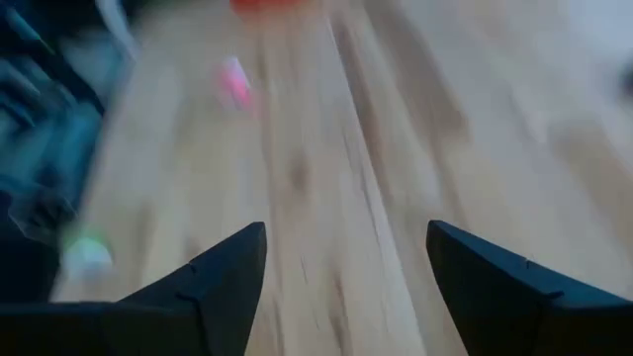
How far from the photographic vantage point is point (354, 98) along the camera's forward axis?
1.076 feet

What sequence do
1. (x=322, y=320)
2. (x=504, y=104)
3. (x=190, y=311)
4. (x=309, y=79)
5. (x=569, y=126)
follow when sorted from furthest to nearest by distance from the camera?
(x=309, y=79) > (x=504, y=104) > (x=569, y=126) > (x=322, y=320) > (x=190, y=311)

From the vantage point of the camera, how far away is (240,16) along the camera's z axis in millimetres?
483

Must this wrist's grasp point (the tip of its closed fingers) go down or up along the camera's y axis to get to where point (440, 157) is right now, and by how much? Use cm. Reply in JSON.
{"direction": "up", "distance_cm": 3.5}

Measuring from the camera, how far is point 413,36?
0.354 meters

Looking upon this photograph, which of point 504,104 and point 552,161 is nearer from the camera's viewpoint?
point 552,161

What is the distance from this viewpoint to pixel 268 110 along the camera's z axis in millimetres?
355

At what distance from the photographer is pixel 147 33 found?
544 mm

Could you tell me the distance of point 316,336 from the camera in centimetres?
22.0

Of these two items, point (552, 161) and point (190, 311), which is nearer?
point (190, 311)

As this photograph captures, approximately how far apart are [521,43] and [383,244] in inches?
9.46

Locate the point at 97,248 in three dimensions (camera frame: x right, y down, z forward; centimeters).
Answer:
(-20.9, 6.5, 29.4)

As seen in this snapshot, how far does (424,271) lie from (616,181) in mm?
145

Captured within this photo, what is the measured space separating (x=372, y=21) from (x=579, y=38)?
0.687ft

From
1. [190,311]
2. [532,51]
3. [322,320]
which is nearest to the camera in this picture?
[190,311]

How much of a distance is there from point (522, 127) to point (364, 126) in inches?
5.19

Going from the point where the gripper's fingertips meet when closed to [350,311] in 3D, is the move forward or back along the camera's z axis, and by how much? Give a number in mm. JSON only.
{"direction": "forward", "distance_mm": 113}

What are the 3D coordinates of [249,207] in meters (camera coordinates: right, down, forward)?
(-0.067, 0.026, 0.293)

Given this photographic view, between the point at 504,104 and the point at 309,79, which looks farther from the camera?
the point at 309,79

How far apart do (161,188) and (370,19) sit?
312 mm

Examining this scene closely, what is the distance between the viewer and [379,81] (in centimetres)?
33.1

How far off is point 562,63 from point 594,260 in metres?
0.179

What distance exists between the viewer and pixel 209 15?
51.3cm

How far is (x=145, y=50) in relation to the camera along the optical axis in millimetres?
511

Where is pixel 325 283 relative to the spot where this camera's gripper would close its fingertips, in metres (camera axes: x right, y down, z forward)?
(-0.009, 0.059, 0.128)

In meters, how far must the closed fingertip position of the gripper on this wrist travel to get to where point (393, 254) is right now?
0.137

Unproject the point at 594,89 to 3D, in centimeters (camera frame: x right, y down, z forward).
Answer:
(22.1, -7.2, 25.8)
